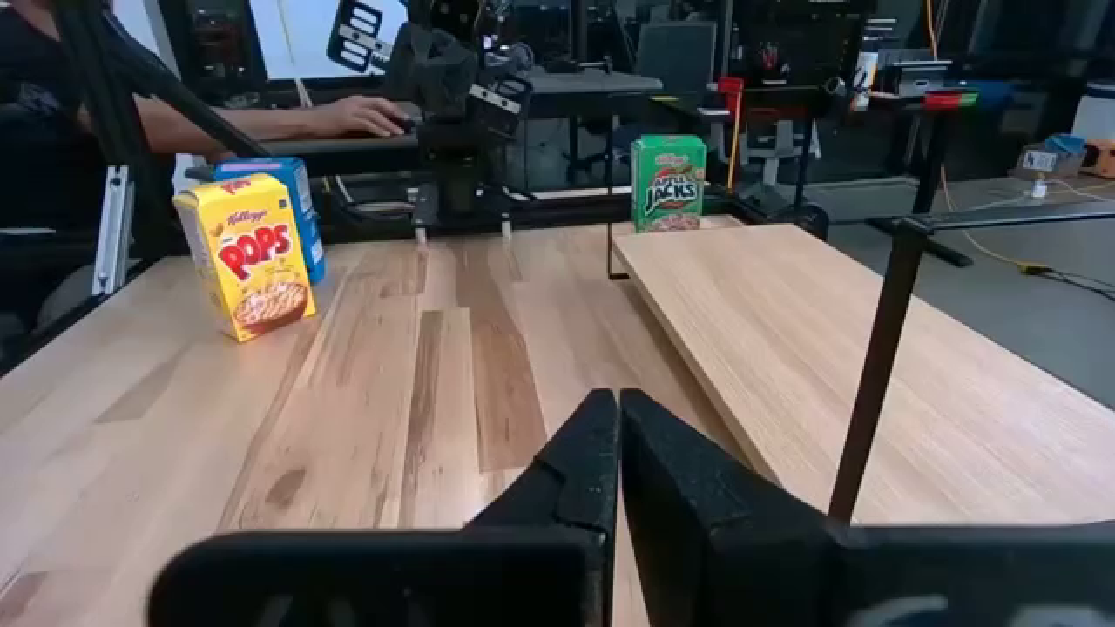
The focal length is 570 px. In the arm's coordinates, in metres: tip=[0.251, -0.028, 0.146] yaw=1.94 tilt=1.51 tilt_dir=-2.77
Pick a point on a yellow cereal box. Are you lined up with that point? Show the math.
Yellow cereal box: pixel (234, 211)
Going straight down, the gripper lands: below the picture
Error right in the picture: about -0.278 m
Error up in the picture: about 0.347 m
Picture right, in the arm's axes = (cos(yaw), sin(yaw)) = (cos(1.94), sin(1.94)) = (-0.361, 0.933)
Picture up, in the arm's axes = (-sin(yaw), cos(yaw)) = (-0.933, -0.361)
Move = error right * picture right + error up * picture up = -0.278 * (-0.361, 0.933) + 0.347 * (-0.933, -0.361) = (-0.223, -0.385) m
Goal = tip + move = (0.251, -0.028) + (-0.223, -0.385) = (0.028, -0.413) m
Length of the move = sqrt((-0.223)^2 + (-0.385)^2) = 0.445 m
Lined up (within 0.02 m)? 0.445 >= 0.02, so no
